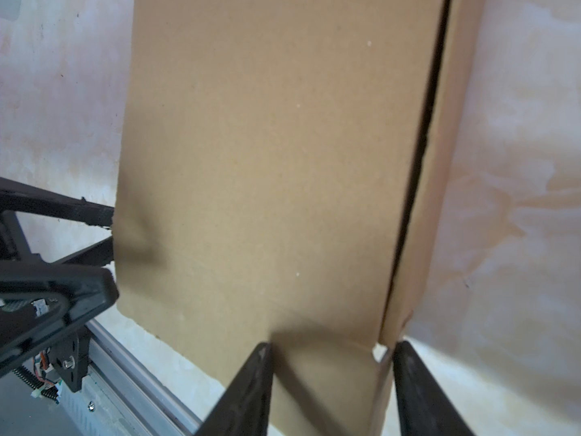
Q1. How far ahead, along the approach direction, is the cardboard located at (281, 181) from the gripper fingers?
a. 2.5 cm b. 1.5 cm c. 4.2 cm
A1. a

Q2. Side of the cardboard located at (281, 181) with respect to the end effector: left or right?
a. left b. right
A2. a

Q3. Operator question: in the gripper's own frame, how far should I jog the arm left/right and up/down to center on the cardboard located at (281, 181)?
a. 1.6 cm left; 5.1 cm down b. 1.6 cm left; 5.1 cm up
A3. b

